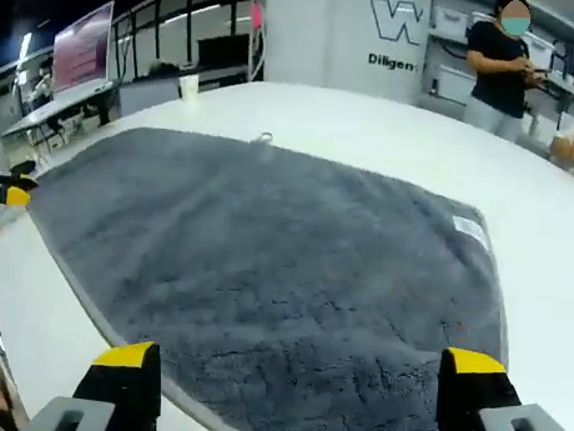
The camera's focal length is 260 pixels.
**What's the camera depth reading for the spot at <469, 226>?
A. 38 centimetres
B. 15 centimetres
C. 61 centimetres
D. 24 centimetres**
D

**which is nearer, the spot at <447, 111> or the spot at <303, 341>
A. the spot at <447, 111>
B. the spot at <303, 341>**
B

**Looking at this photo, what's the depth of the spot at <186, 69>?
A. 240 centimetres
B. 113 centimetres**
A

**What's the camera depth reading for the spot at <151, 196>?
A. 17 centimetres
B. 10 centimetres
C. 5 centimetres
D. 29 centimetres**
D

